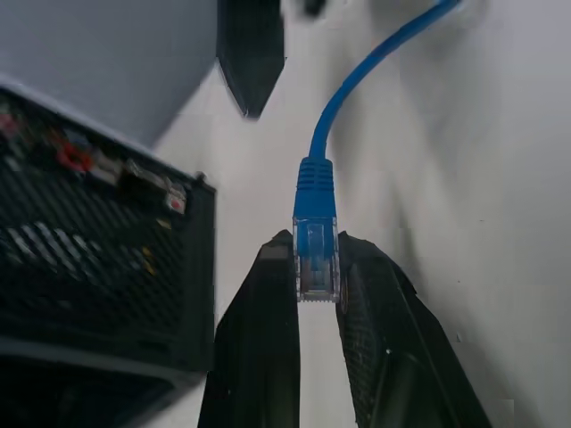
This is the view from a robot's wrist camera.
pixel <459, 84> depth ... 157 mm.
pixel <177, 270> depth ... 258 mm.
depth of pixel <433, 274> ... 131 mm.
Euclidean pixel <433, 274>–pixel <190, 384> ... 174 mm.
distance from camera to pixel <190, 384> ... 225 mm.
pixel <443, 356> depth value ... 61 mm.
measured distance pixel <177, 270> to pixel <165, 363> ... 71 mm.
